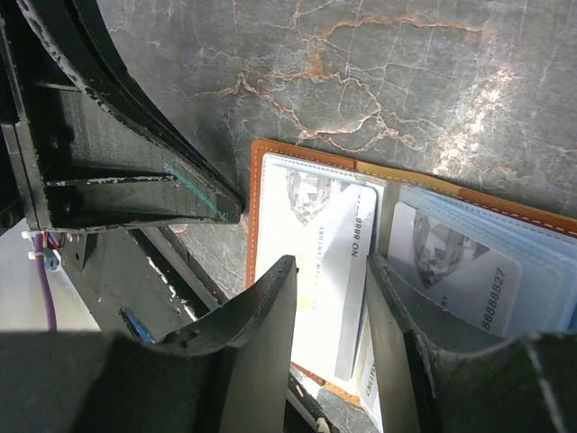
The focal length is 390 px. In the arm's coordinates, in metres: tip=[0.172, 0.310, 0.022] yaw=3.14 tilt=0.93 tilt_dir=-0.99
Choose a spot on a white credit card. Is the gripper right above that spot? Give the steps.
White credit card: at (465, 275)
Going straight down, the gripper lands at: (343, 258)
Gap right in the picture ≈ 0.049 m
Gap up in the picture ≈ 0.003 m
Picture right, in the arm's axes = (cos(yaw), sin(yaw)) = (cos(3.14), sin(3.14)) = (-1.000, 0.002)
Picture up, in the arm's axes = (-sin(yaw), cos(yaw)) = (-0.002, -1.000)
Move = gap right × picture right + gap up × picture up = 0.049 × (-1.000, 0.002) + 0.003 × (-0.002, -1.000) = (-0.049, -0.003) m
Target = tip + move = (0.172, 0.310) + (-0.049, -0.003) = (0.123, 0.307) m
Distance to move = √((-0.049)² + (-0.003)²) = 0.049 m
Lined up (within 0.02 m)? 0.049 ≥ 0.02, so no
